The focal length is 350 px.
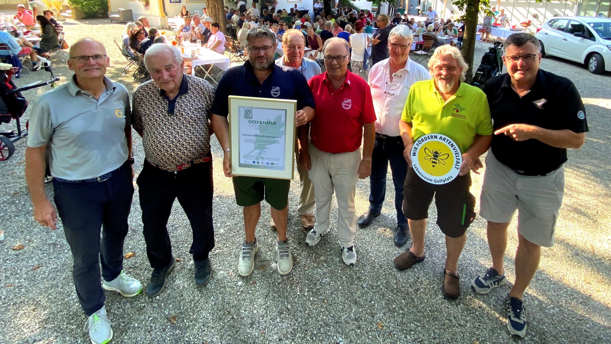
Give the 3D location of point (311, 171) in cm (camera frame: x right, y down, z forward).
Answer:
(5, -1, 322)

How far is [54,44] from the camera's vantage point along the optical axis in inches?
448

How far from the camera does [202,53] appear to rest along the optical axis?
29.8 ft

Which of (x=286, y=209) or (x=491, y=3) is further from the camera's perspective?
(x=491, y=3)

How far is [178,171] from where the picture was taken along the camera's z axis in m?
2.61

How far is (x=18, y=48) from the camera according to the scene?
8.27m

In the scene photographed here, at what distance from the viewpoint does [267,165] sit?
2713 millimetres

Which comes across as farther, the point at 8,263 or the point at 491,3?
the point at 491,3

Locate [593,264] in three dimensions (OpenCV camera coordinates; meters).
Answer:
(2.70, 0.86, 3.32)

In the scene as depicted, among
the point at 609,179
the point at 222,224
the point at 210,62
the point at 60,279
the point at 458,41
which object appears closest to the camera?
the point at 60,279

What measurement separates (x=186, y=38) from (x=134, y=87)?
391 cm

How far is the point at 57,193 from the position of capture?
2254 millimetres

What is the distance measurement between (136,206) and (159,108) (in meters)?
2.21

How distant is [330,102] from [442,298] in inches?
72.3

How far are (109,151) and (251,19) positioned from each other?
16.9 metres

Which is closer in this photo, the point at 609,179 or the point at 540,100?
the point at 540,100

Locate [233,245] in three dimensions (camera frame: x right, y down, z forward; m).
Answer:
(-0.73, 0.74, 3.56)

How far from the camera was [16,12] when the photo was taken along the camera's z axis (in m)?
25.5

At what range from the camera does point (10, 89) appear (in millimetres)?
5129

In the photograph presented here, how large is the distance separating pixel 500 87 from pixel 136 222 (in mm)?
3738

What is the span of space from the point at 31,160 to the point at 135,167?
3.10 m

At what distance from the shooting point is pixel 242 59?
12250mm

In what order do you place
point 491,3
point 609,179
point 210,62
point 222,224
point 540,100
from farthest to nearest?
point 491,3 > point 210,62 > point 609,179 > point 222,224 > point 540,100
